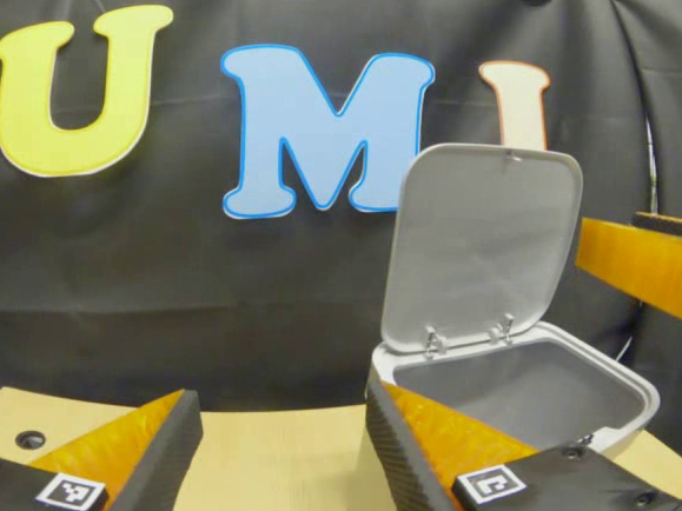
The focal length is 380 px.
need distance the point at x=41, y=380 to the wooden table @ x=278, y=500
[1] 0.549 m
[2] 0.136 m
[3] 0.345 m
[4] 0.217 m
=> [1]
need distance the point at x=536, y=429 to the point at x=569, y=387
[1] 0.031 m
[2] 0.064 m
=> [2]
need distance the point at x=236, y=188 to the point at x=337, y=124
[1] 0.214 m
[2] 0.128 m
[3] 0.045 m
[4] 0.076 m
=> [1]
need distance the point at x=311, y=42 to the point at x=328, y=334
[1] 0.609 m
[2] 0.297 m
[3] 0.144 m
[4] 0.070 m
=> [1]
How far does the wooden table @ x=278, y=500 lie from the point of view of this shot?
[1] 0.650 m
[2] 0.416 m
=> [2]
